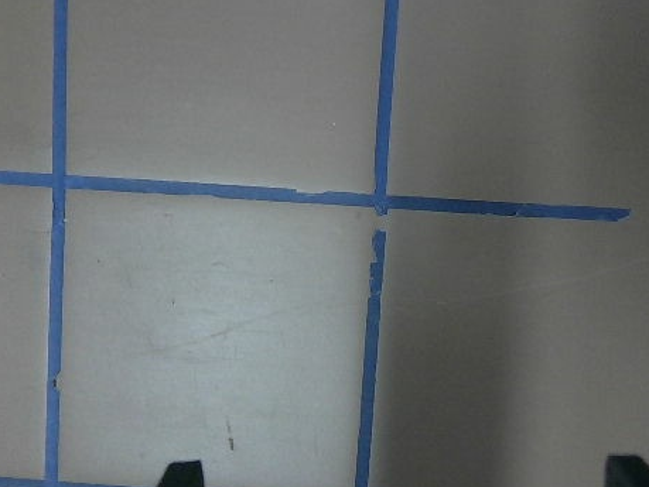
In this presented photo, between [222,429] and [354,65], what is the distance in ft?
0.962

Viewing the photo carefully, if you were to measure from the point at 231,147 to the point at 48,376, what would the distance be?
0.225 m

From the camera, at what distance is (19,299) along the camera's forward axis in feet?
1.661

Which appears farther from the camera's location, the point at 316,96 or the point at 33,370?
the point at 33,370

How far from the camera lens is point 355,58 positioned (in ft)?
1.561

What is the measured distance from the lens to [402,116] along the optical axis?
0.479 metres

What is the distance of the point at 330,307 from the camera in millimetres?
496

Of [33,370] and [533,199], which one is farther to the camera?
[33,370]

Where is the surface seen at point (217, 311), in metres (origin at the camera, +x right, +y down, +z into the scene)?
(-0.081, 0.051, 0.501)

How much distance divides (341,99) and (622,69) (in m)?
0.206

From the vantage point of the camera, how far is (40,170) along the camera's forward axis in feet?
1.623

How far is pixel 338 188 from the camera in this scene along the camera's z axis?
486 millimetres

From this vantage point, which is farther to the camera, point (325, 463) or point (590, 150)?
point (325, 463)

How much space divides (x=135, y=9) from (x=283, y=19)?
0.108 metres

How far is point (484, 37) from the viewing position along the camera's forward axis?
18.50 inches

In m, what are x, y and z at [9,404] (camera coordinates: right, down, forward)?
(-0.242, 0.124, 0.515)

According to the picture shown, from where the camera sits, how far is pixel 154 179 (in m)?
0.492

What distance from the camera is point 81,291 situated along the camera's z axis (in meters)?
0.503

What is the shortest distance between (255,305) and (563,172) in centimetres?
25.0

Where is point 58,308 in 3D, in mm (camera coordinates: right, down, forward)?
(-201, 49, 506)

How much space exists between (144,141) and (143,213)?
53 millimetres
